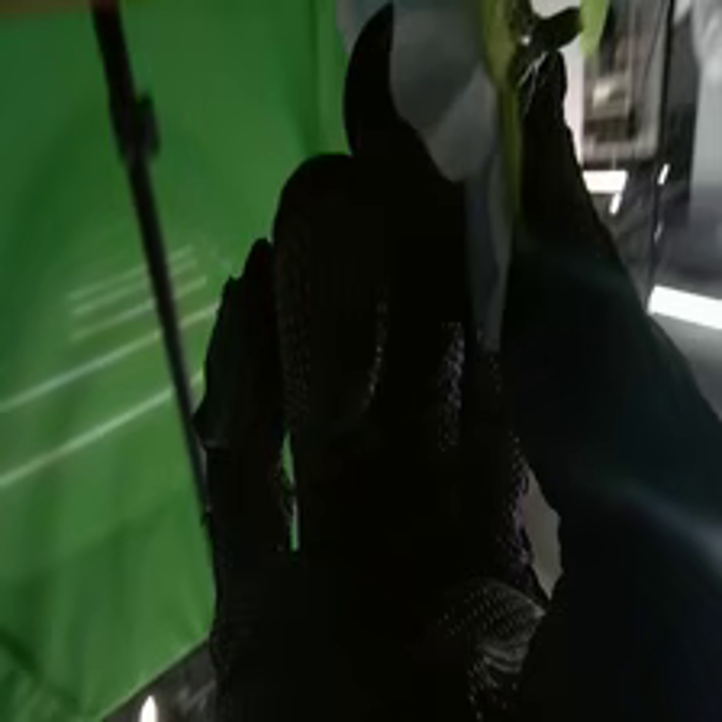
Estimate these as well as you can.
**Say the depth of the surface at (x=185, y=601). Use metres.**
approximately 1.247 m

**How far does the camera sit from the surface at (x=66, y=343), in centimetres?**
approximately 99.3 cm

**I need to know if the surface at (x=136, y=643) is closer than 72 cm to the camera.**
no

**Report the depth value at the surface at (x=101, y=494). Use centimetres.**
approximately 107.9 cm

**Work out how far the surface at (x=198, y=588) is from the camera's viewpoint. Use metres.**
approximately 1.266 m

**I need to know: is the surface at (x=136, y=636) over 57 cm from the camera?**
yes

